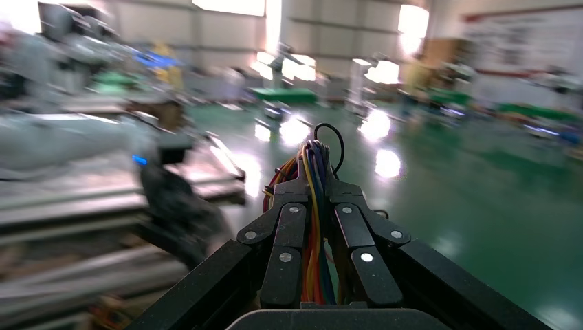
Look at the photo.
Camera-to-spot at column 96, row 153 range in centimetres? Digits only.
54.7
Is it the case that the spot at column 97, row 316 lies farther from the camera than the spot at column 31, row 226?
No.
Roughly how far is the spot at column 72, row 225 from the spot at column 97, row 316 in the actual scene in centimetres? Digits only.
53.0
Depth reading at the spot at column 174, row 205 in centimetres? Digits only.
40.3
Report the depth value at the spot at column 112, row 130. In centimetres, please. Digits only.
54.5
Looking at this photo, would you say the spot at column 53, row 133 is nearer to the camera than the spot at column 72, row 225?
Yes.
